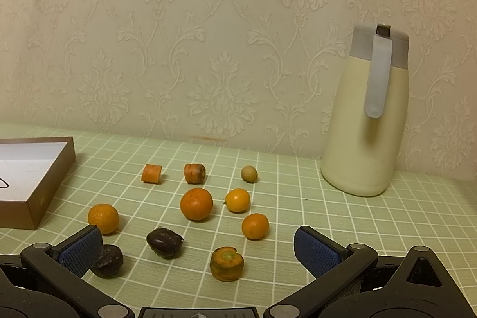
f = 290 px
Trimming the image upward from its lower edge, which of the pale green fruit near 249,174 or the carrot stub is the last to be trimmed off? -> the pale green fruit
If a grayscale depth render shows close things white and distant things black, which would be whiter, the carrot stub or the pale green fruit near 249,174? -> the carrot stub
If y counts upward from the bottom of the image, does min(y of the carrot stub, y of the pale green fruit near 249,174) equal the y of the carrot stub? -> yes
